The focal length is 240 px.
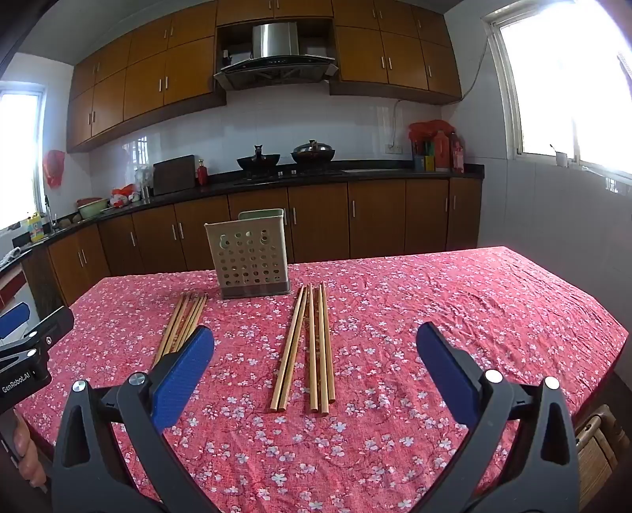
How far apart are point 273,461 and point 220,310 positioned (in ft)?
0.927

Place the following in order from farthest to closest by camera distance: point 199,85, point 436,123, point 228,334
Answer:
1. point 436,123
2. point 199,85
3. point 228,334

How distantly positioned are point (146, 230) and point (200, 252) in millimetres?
446

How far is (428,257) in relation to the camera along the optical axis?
0.556m

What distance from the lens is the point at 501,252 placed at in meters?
0.552

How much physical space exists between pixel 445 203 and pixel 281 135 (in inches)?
55.87

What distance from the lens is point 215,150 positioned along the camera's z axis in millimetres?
1813

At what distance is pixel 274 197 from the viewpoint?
4.827ft

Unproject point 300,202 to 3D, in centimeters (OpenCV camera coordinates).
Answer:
(-9.7, -33.7, 150.4)

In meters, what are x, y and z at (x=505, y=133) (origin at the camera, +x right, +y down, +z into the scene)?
(1.396, -0.909, 1.213)

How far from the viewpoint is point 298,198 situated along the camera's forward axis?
4.895 feet

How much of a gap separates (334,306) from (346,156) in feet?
6.090

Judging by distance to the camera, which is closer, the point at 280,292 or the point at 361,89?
the point at 280,292

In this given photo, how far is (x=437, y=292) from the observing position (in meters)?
0.403

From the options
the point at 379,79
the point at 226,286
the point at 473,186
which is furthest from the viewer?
the point at 473,186

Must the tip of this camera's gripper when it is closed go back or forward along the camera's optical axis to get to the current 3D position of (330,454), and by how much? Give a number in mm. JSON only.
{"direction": "forward", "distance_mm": 32}

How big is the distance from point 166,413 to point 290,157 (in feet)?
6.767

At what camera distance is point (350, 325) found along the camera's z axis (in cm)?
34.1

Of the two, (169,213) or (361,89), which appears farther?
(361,89)

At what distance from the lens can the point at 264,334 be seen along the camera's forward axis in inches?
12.98

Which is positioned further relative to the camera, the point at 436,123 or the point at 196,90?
the point at 436,123

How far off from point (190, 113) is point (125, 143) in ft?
2.531

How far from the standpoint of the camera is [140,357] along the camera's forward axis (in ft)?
0.872

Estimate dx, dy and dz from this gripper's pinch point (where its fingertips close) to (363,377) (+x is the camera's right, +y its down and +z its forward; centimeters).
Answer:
(5.2, 10.0, 11.7)

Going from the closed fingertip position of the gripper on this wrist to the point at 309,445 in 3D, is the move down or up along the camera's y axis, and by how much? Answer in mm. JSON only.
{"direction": "down", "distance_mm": 134}

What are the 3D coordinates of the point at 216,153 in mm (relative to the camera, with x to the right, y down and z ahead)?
(-844, -874, 1823)

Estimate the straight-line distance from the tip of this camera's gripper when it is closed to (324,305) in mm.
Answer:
262
